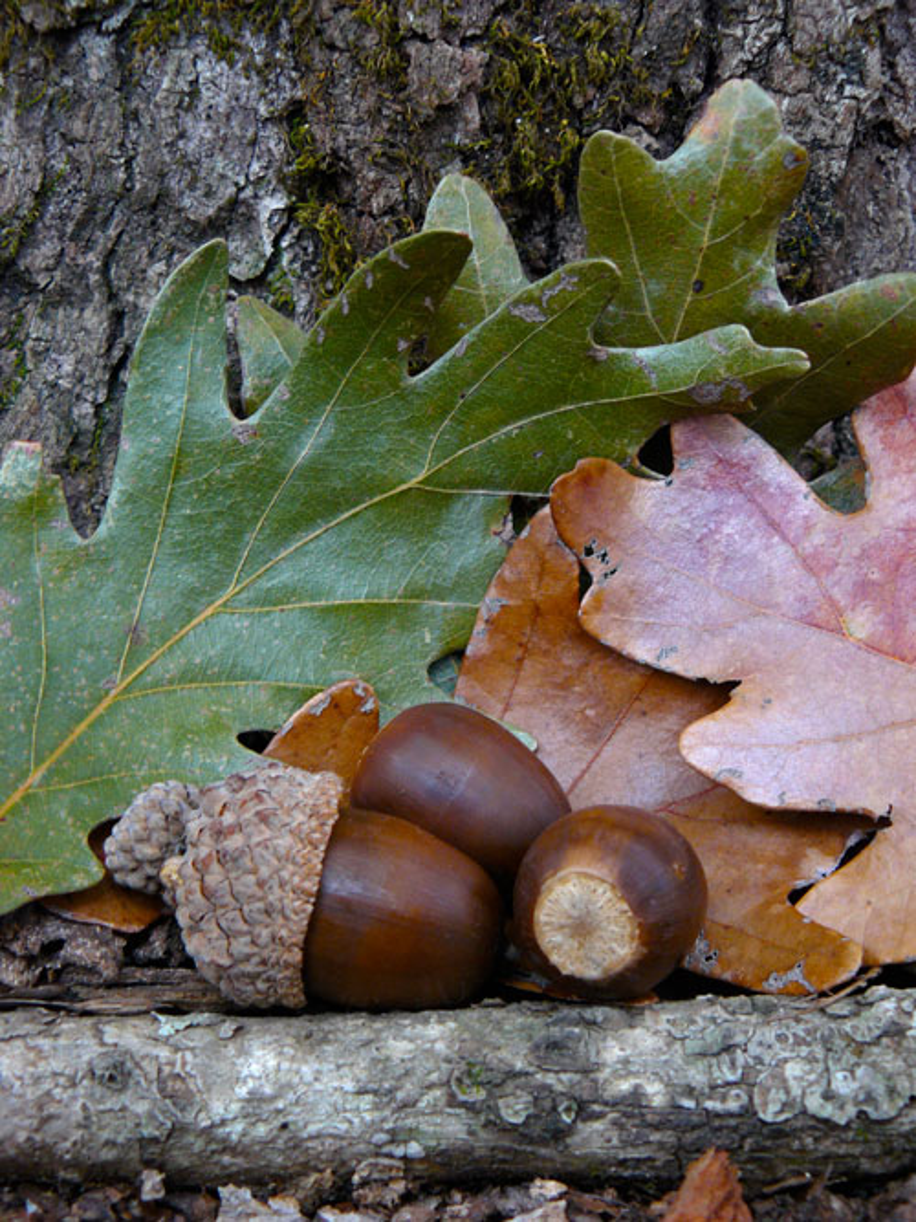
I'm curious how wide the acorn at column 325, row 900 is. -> Around 2 centimeters across.
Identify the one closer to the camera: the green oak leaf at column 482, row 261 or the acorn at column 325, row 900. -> The acorn, it seems.
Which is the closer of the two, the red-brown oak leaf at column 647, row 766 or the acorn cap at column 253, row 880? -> the acorn cap
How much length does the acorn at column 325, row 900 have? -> Roughly 3 centimeters.
